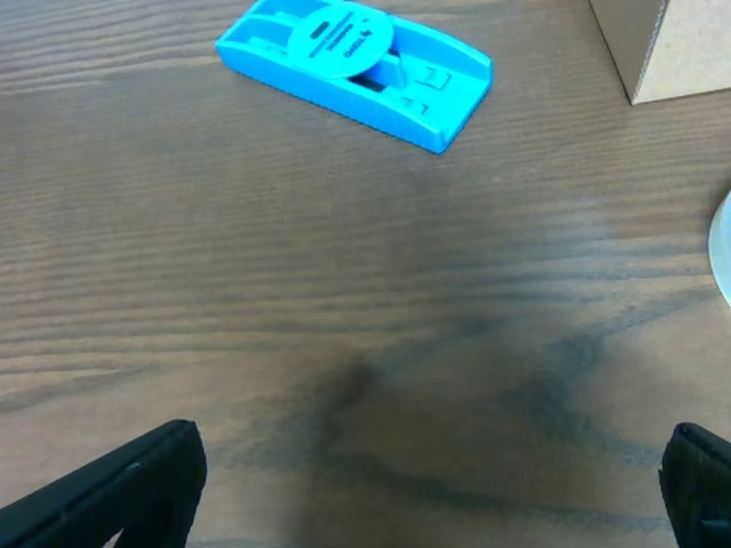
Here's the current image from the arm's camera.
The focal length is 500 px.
In the plane perpendicular to the gripper's axis, the tool must move to align with the blue case near (341, 54) by 0.041 m to the left and 0.063 m up.
In my own camera frame, to point at the box near (693, 46) I have to go up.
Along the camera's viewing axis, the blue case near (341, 54) is 0.236 m out.
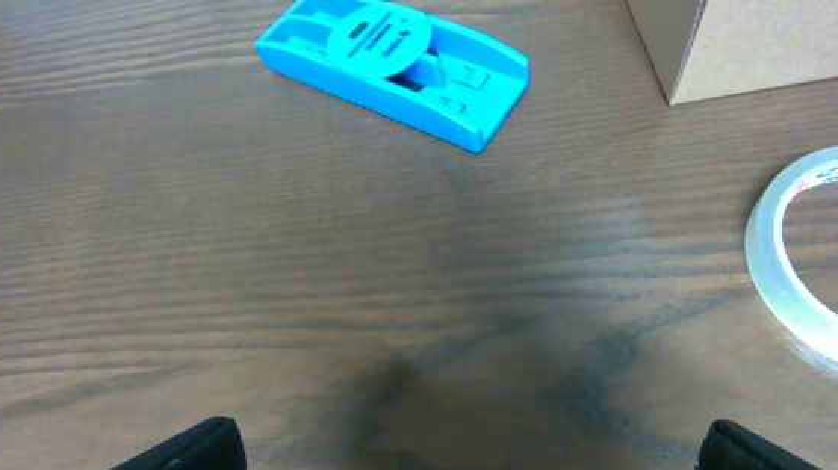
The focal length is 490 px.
In the plane perpendicular to the gripper's axis, the tool must move to align with the blue case near (383, 55) by 0.040 m to the left and 0.062 m up.
In my own camera frame, to point at the box near (729, 46) I have to go up.
Along the camera's viewing axis, the blue case near (383, 55) is 0.236 m out.
